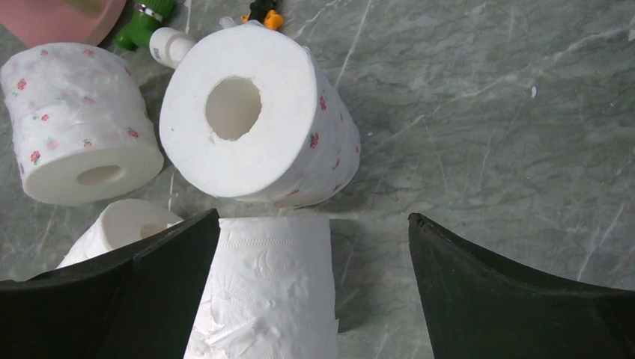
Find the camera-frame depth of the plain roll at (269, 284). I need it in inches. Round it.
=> Its depth is about 8 in.
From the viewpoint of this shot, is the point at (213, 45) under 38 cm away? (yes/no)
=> Yes
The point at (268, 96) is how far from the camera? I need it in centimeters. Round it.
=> 19 cm from the camera.
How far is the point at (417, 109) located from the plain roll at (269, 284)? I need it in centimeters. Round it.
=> It's about 18 cm.
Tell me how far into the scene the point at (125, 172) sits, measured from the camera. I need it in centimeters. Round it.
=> 32 cm.
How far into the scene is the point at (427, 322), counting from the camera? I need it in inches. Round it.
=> Its depth is about 5 in.
